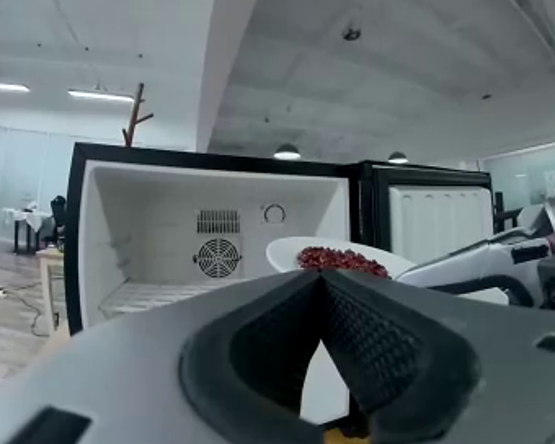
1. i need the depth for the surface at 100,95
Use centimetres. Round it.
approx. 347 centimetres
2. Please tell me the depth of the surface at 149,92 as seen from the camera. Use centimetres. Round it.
approx. 435 centimetres
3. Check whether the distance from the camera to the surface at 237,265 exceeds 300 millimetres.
yes
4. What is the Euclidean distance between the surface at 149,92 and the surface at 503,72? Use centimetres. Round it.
approx. 688 centimetres
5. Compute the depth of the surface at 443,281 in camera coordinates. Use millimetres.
approx. 136 millimetres
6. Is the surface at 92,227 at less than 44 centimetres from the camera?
yes
